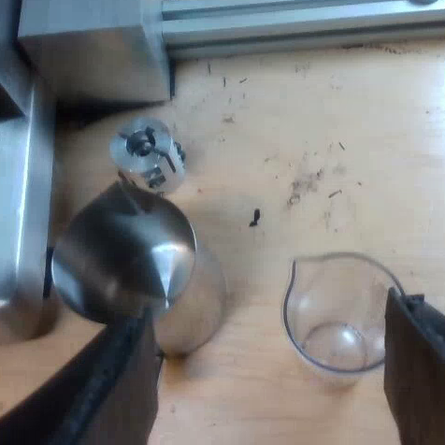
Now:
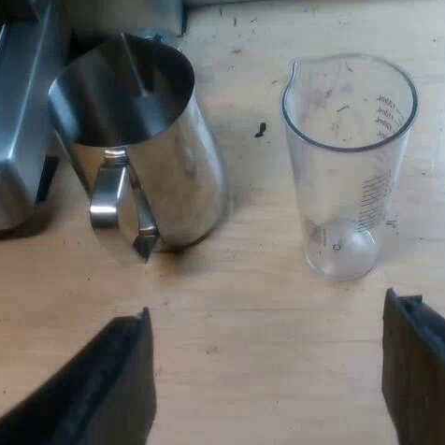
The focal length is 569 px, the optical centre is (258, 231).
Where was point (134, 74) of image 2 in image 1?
[133, 207]
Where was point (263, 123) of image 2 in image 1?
[257, 210]
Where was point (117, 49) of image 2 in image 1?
[116, 192]
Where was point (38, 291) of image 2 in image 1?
hidden
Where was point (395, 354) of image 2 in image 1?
on the gripper
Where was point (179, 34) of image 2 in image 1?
[167, 97]
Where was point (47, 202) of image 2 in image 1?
[51, 298]
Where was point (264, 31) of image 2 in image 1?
[255, 94]
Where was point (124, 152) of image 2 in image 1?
hidden
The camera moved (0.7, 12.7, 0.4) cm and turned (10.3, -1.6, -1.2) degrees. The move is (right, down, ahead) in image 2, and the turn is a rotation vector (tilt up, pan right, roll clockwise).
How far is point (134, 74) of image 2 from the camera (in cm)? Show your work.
Same point in image 1: (133, 207)
Lens distortion: small
With the camera's turn undone = (133, 207) rotated by (-10.3, 1.6, 1.2) degrees = (148, 307)
Shift in y = 307 - 74 = 233 px
Pixels from centre = 307 - 231 = 76 px
Depth = (focal length × move down - pixels from centre × move ahead) / shift = (569 × 12.7 - 76 × 0.4) / 233 = (7226.3 - 30.4) / 233 = 7195.9 / 233 = 30.9 cm
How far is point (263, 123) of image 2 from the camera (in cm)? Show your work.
Same point in image 1: (257, 210)
Lens distortion: small
With the camera's turn undone = (257, 210) rotated by (-10.3, 1.6, 1.2) degrees = (272, 313)
Shift in y = 313 - 123 = 190 px
Pixels from centre = 313 - 231 = 82 px
Depth = (focal length × move down - pixels from centre × move ahead) / shift = (569 × 12.7 - 82 × 0.4) / 190 = (7226.3 - 32.8) / 190 = 7193.5 / 190 = 37.9 cm
